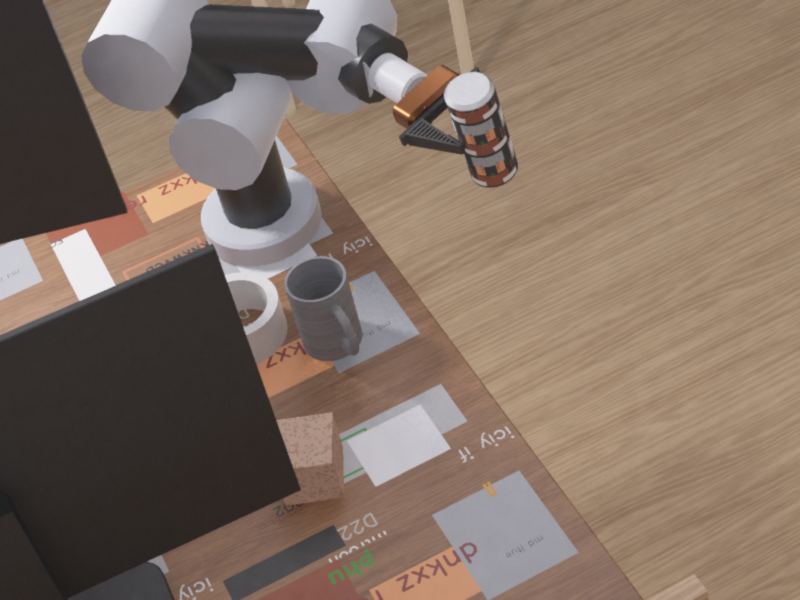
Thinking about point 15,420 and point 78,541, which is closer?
point 15,420

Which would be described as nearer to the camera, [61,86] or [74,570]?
[74,570]

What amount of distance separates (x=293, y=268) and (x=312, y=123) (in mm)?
1649

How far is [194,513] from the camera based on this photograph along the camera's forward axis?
1.446m

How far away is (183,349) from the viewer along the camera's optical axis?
1312 mm

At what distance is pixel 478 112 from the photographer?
1.649 metres

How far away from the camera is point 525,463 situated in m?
1.607

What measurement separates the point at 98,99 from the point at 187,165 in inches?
70.97

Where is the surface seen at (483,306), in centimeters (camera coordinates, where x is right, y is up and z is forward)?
(15.0, -1.2, 289.8)

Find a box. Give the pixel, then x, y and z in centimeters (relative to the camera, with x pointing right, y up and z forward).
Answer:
[314, 457], at (-8.4, -15.5, 158.2)

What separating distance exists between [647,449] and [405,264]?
629 mm

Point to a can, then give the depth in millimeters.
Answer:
[481, 129], 1669 millimeters

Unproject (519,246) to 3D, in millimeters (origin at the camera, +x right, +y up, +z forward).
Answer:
(221, 99, 2986)

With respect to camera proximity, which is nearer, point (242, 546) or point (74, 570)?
point (74, 570)

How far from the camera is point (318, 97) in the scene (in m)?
1.831

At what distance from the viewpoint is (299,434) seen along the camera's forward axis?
5.267ft

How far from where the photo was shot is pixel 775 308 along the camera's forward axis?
9.123ft

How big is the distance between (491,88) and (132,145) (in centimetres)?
184.9

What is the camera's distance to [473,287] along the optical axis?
2.934 m
